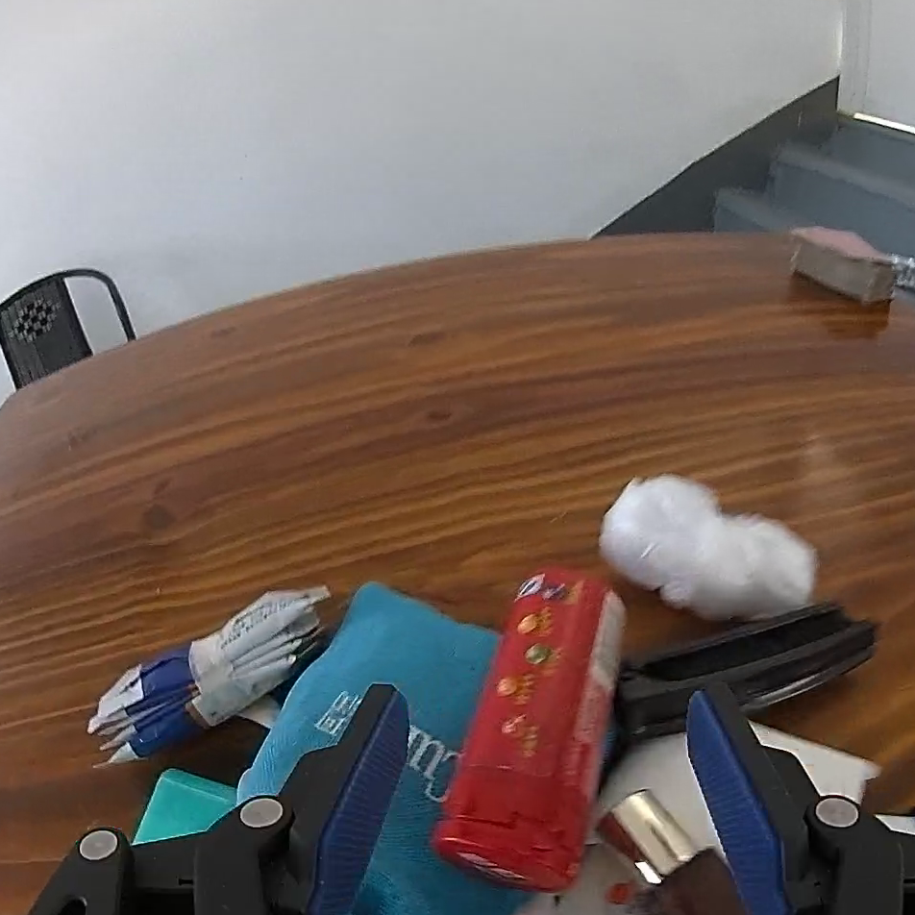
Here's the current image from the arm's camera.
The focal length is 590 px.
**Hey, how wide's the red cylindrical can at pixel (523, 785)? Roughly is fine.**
about 0.03 m

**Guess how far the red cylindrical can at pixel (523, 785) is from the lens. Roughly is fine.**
about 0.12 m

